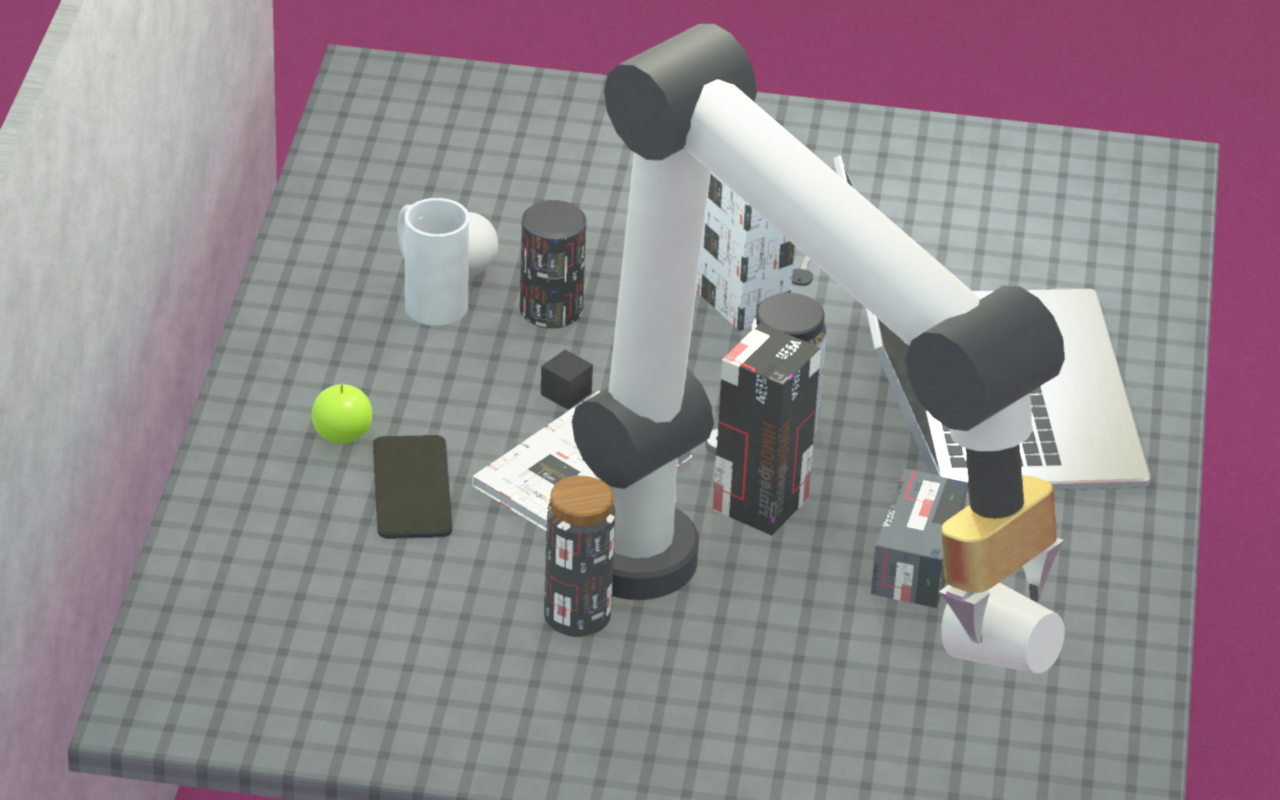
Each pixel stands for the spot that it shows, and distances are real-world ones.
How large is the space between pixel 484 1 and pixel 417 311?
1741 mm

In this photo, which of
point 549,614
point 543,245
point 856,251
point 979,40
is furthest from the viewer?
point 979,40

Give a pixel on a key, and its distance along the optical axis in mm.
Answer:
(802, 274), 4235 mm

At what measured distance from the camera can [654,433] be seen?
371.4 cm

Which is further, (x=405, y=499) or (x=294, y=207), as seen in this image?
(x=294, y=207)

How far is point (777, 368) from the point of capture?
12.494ft

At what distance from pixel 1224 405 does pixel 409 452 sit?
152.5cm

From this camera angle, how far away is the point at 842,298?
421.1cm

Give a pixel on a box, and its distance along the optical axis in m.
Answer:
[766,428], 3.833 m

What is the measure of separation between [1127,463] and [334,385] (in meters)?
0.800

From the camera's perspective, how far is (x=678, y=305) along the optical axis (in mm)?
3629

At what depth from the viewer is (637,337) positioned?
365.3cm

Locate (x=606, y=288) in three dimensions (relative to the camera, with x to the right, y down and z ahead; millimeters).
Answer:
(-35, -117, 4209)

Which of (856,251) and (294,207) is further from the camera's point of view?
(294,207)

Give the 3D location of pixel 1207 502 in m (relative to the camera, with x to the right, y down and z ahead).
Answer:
(0.704, 0.127, 4.992)

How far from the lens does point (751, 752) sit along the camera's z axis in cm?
366.9

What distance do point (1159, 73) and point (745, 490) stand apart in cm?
202.7

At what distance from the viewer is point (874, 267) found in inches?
132.82

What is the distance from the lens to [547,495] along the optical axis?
3.920 metres
